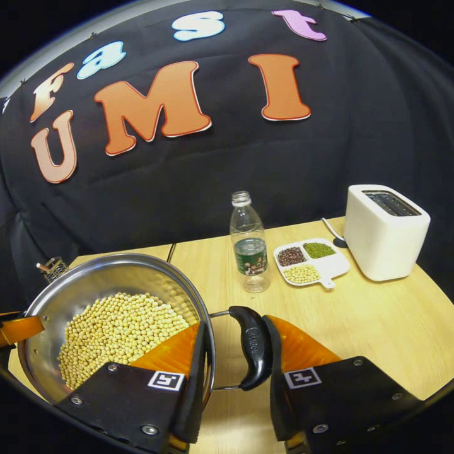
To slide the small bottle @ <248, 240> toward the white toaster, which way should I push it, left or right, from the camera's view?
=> right
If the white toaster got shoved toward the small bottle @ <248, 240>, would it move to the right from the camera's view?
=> no
